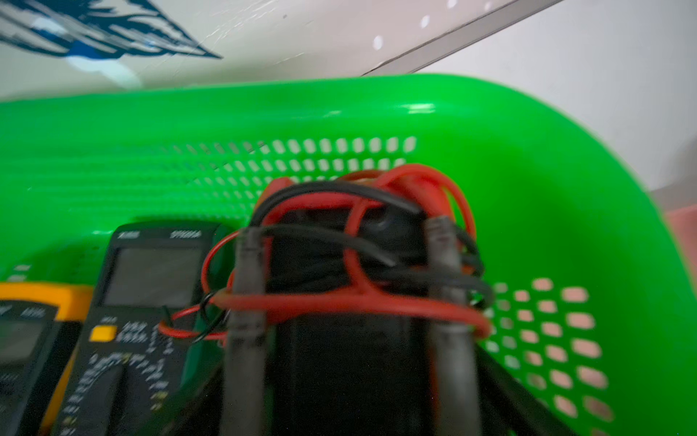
In the camera view, which horizontal direction from the gripper is the green basket at (107,161) in? Left
The multimeter at (134,365) right or left of gripper? Left
To get the green basket at (107,161) onto the multimeter at (134,365), is the required image direction down or up? Down
